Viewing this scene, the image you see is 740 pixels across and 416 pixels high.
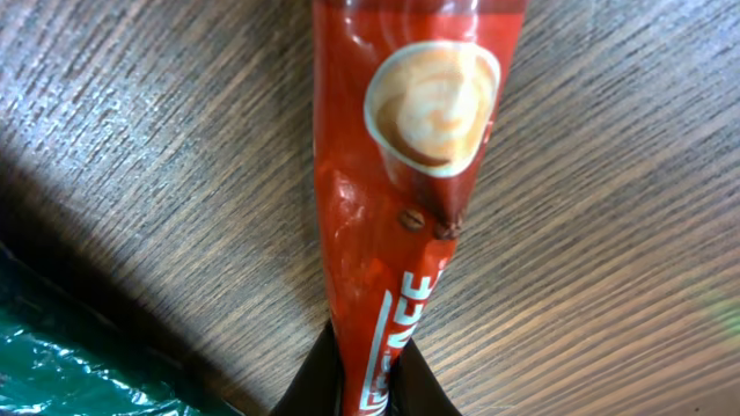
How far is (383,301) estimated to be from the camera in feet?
0.21

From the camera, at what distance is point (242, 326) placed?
0.299 feet

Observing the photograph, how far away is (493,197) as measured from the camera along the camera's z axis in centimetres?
7.7

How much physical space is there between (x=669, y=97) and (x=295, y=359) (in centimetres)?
10.3

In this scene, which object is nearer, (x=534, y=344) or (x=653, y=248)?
(x=653, y=248)

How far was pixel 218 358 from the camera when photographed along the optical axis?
98 mm

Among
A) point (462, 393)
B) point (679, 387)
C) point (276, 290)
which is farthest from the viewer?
point (679, 387)

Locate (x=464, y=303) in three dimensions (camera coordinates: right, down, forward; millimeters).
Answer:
(24, 24, 97)

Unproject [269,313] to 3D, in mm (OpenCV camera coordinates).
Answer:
(-24, 25, 89)

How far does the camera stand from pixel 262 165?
6.5 centimetres

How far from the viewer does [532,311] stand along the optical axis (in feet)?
0.34

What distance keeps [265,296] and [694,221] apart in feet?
0.34

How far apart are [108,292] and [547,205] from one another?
9.5 cm

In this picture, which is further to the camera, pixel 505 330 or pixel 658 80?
pixel 505 330

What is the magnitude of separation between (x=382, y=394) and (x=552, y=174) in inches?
2.19

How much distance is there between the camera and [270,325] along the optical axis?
0.303 ft

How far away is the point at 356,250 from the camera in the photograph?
61 millimetres

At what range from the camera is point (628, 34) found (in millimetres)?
60

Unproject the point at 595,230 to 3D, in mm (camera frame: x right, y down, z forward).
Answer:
(52, 5, 86)

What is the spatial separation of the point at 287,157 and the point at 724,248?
0.11m

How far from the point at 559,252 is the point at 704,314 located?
6.8 centimetres

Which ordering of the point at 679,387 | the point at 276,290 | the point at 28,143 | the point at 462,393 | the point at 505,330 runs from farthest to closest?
the point at 679,387 → the point at 462,393 → the point at 505,330 → the point at 276,290 → the point at 28,143

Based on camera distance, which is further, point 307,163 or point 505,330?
point 505,330
